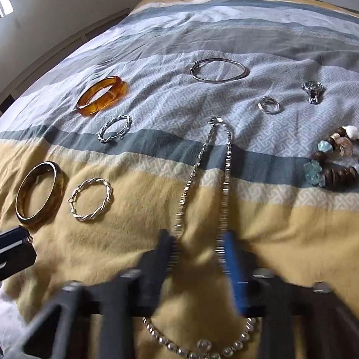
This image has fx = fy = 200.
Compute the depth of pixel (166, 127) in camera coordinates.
16.7 centimetres or so.
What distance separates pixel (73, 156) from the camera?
It's roughly 19.1 centimetres from the lens.
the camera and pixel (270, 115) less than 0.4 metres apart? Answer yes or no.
Yes.
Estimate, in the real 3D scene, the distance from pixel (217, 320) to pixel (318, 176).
approx 10.7 centimetres
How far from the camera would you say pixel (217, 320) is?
That's 8.1 centimetres.
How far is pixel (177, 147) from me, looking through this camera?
15.1 centimetres or so.
